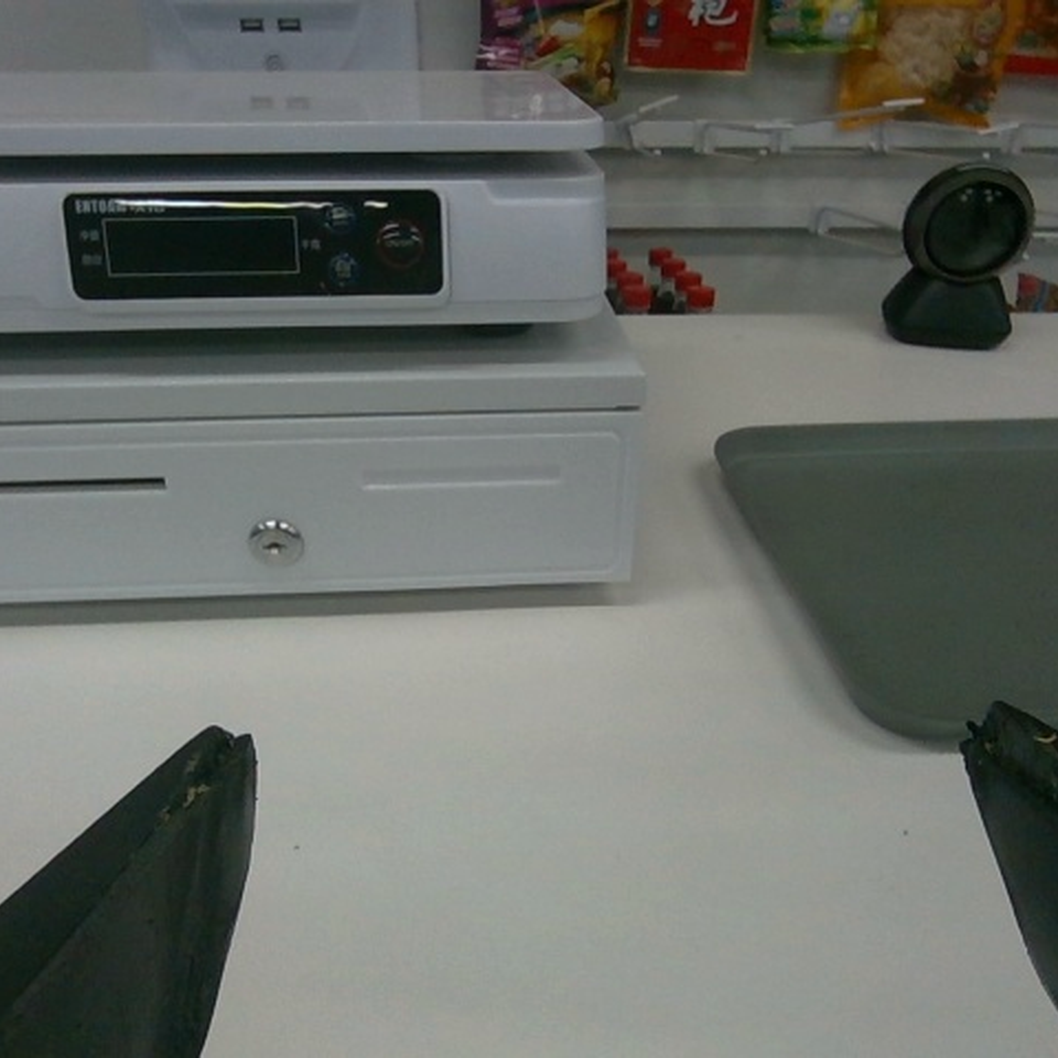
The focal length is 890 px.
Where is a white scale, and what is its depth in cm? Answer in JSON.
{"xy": [106, 373], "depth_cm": 35.0}
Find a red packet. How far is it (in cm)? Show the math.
Position in the image: (710, 34)
Edges: (627, 36), (752, 36)
Size in pixels = 752 - 627 = 125 px
Real size ≈ 15.3 cm
Distance from the camera = focal length × real size / size in pixels = 890 × 15.3 / 125 = 108.9 cm
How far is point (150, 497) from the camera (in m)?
0.36
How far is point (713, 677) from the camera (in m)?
0.37
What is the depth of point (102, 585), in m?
0.38
